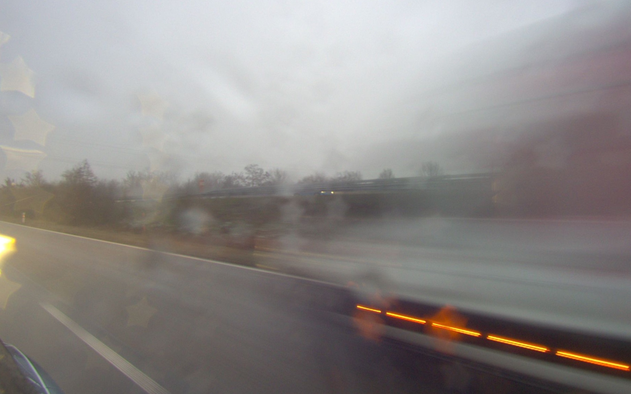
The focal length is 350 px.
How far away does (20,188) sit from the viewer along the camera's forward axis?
70530mm

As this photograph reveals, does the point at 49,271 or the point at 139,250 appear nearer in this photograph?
the point at 49,271

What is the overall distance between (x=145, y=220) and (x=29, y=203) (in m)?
27.5

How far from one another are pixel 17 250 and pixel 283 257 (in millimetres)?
9321

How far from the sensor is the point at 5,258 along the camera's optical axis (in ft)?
34.2

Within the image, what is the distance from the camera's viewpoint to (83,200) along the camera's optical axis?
39137mm

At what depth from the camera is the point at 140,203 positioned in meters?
49.6

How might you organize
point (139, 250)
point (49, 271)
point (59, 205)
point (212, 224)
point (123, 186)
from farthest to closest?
point (123, 186)
point (59, 205)
point (212, 224)
point (139, 250)
point (49, 271)

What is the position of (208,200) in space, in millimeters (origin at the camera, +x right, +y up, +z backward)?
(-10164, -324, -32981)

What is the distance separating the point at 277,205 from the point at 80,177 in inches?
1671

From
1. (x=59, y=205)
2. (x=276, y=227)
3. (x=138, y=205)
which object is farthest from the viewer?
(x=138, y=205)

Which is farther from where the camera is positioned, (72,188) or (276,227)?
(72,188)

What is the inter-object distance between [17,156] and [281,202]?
886 inches

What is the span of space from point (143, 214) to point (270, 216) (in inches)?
872

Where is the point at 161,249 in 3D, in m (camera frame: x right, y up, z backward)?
(-5.49, -1.80, -12.33)

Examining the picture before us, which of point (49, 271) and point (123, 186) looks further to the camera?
point (123, 186)

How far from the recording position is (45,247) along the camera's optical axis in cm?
1324

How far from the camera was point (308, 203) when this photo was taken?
76.8 feet

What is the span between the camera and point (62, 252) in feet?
38.1

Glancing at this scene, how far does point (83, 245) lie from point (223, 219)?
1423 centimetres

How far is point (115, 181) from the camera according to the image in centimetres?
4206

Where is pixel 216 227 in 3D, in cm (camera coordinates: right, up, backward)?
(-772, -230, -2699)

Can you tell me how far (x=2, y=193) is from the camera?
6891 cm
